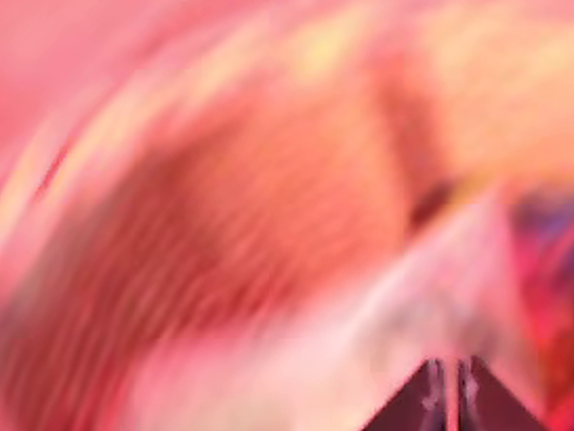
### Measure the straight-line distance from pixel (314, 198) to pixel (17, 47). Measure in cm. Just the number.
25.4

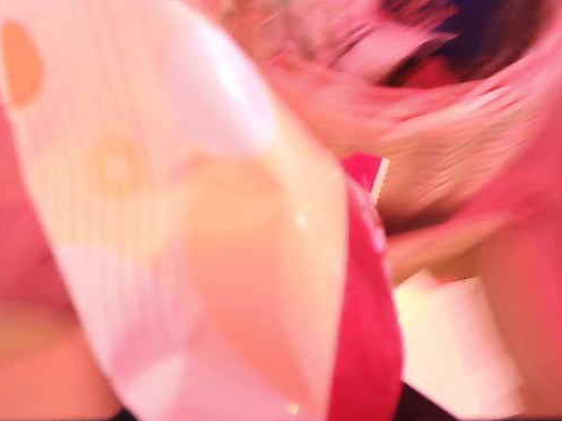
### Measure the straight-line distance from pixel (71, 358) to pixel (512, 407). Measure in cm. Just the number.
23.1

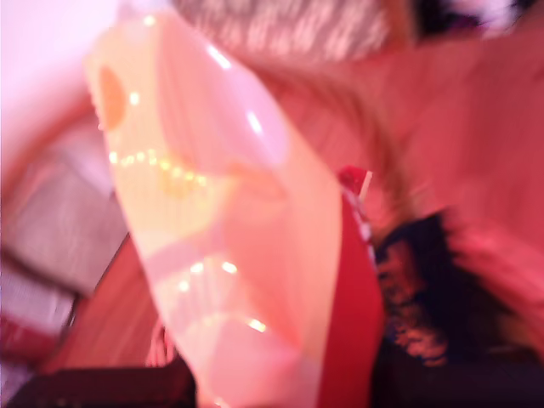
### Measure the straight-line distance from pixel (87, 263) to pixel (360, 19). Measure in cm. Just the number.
45.2

